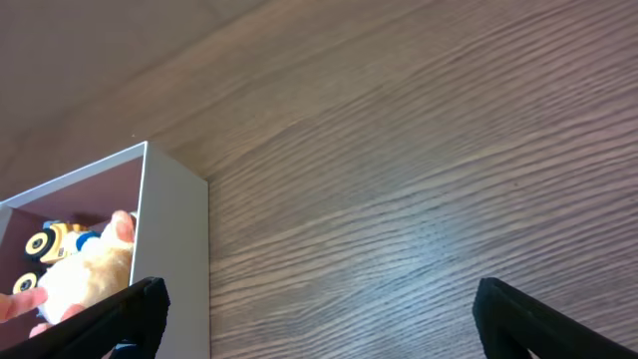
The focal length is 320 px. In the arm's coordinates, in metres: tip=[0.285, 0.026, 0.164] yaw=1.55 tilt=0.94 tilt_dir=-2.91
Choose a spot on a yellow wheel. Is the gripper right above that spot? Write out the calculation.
Yellow wheel: at (41, 242)
Spot straight below the gripper: (392, 325)
Offset right in the image ≈ -0.344 m
Offset up in the image ≈ 0.078 m
Image right, in the arm's axes = (cos(yaw), sin(yaw)) = (cos(1.55), sin(1.55)) = (0.021, 1.000)
Image up, in the arm's axes = (-sin(yaw), cos(yaw)) = (-1.000, 0.021)
Move = offset right * image right + offset up * image up = -0.344 * (0.021, 1.000) + 0.078 * (-1.000, 0.021) = (-0.085, -0.342) m
Goal = tip + move = (0.285, 0.026) + (-0.085, -0.342) = (0.200, -0.316) m
Distance to move = sqrt((-0.085)^2 + (-0.342)^2) = 0.352 m
Lined up (within 0.02 m)? 0.352 >= 0.02, so no
